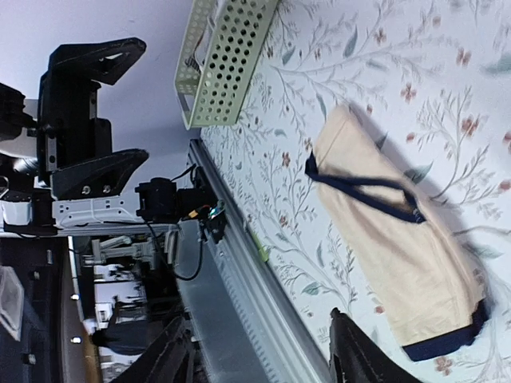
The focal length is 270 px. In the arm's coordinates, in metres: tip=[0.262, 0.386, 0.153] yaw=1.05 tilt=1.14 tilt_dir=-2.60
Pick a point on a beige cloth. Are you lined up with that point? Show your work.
Beige cloth: pixel (416, 267)
Going straight down, the gripper lands at: (429, 264)
Error right in the picture ~ -0.011 m
Error up in the picture ~ -0.004 m
Picture right, in the arm's axes = (cos(yaw), sin(yaw)) = (cos(1.05), sin(1.05)) = (0.498, 0.867)
Picture up, in the arm's axes = (-sin(yaw), cos(yaw)) = (-0.867, 0.498)
Move = error right * picture right + error up * picture up = -0.011 * (0.498, 0.867) + (-0.004) * (-0.867, 0.498) = (-0.002, -0.012) m
Goal = tip + move = (0.262, 0.386) + (-0.002, -0.012) = (0.260, 0.374) m
Length of the move = sqrt((-0.002)**2 + (-0.012)**2) = 0.012 m
Lined up (within 0.02 m)? 0.012 < 0.02, so yes
